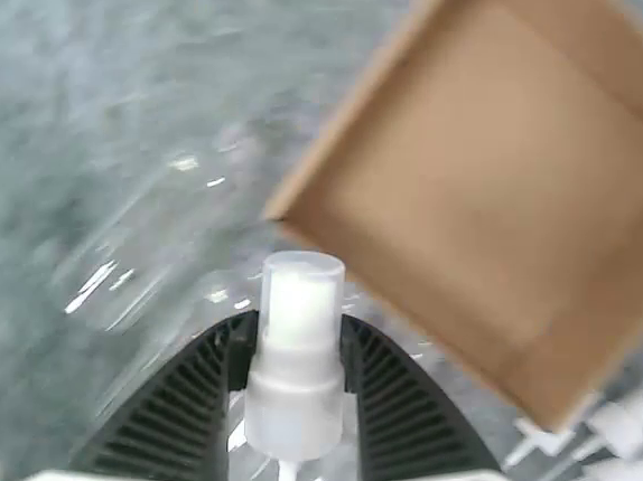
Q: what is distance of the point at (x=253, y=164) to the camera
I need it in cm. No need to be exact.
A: ~26 centimeters
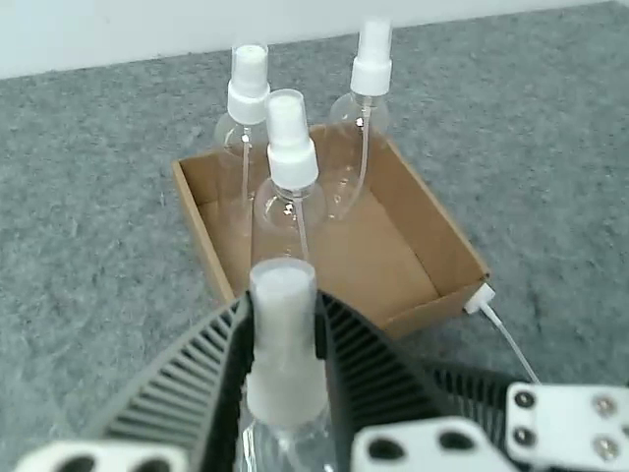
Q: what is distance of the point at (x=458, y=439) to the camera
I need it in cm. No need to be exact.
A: ~7 centimeters
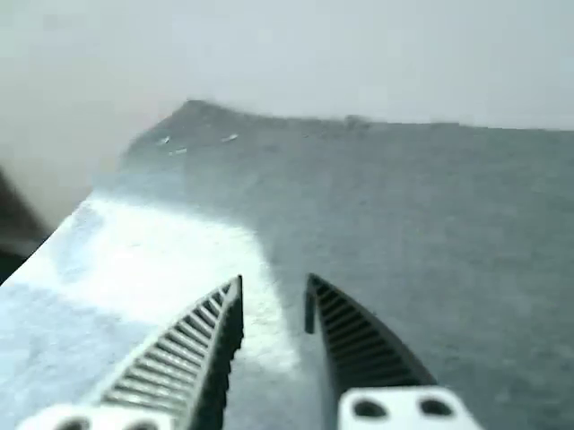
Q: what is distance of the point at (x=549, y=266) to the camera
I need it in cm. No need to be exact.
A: ~27 centimeters
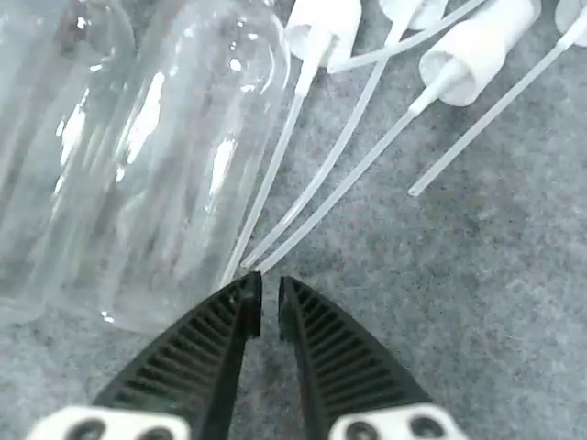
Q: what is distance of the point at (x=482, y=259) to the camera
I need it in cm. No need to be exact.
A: ~14 centimeters
